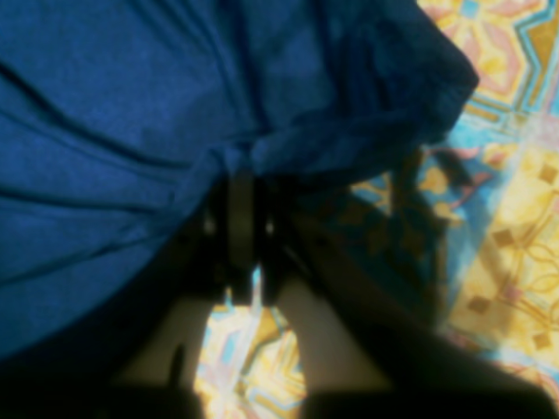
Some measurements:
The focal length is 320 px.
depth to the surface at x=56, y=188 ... 164 mm
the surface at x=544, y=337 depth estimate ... 167 mm
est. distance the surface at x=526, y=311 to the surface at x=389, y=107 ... 122 mm
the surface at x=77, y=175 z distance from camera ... 162 mm
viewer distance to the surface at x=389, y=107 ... 148 mm
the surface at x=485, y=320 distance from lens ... 169 mm
